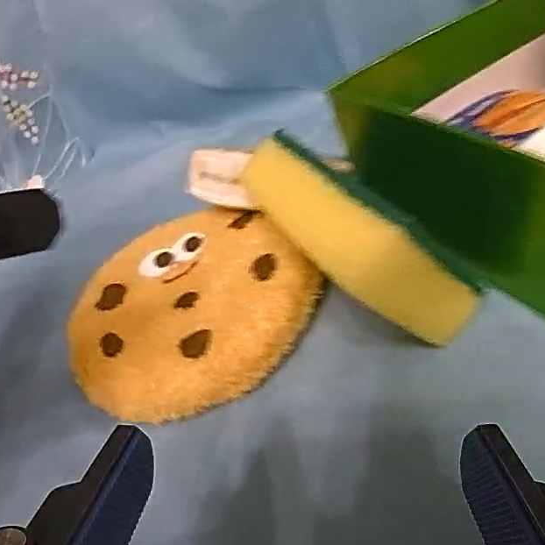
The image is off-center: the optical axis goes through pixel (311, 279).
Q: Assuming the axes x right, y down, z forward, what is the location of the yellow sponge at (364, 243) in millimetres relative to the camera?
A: (17, -14, 159)
